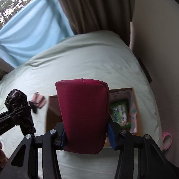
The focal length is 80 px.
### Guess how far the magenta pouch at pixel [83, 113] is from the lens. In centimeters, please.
8.2 centimeters

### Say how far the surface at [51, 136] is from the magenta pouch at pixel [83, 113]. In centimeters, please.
4.0 centimeters

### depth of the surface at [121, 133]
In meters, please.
0.071 meters

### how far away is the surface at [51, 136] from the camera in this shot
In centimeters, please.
6.6 centimeters

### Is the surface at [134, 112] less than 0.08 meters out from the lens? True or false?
False

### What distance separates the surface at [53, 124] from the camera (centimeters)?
26.3 centimeters

